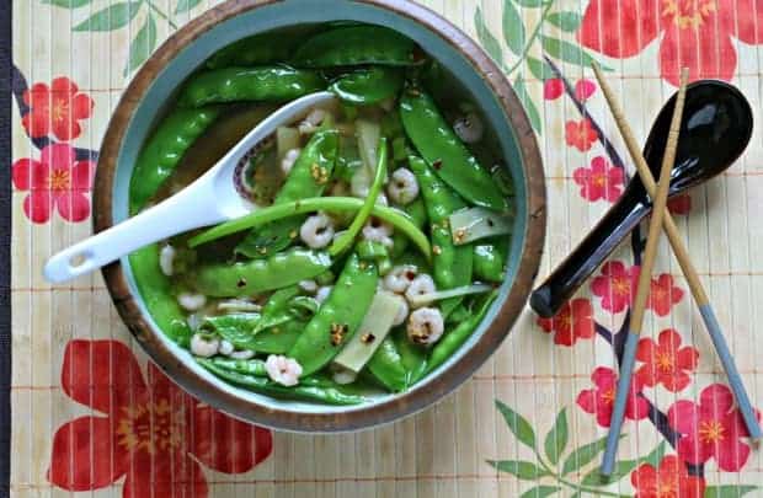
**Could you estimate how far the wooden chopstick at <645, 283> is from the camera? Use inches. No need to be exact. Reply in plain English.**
Depth: 34 inches.

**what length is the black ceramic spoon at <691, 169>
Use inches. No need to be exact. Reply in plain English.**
Around 6 inches, longest side.

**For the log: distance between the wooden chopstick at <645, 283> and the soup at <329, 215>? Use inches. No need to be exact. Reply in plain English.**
It's about 7 inches.

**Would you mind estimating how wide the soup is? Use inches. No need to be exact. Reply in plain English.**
Roughly 8 inches.

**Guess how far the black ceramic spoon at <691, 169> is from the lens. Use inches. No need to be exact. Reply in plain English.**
Estimated at 34 inches.

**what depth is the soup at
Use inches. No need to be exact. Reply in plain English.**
The depth is 33 inches.

